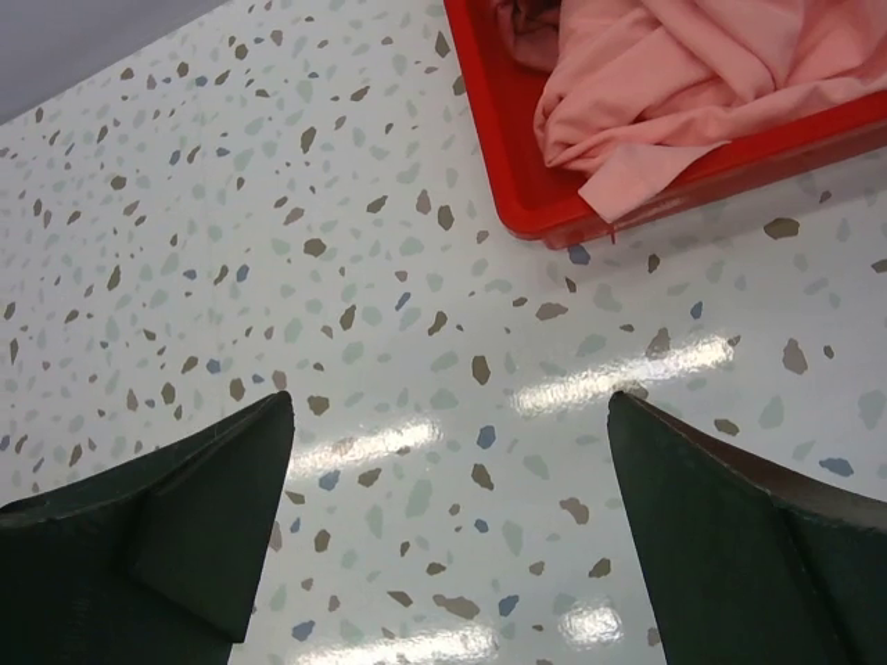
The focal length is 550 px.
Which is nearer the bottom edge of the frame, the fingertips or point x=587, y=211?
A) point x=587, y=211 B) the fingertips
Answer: B
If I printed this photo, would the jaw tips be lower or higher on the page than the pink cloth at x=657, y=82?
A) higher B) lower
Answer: B
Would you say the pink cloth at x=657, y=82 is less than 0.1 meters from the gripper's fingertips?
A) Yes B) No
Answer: B
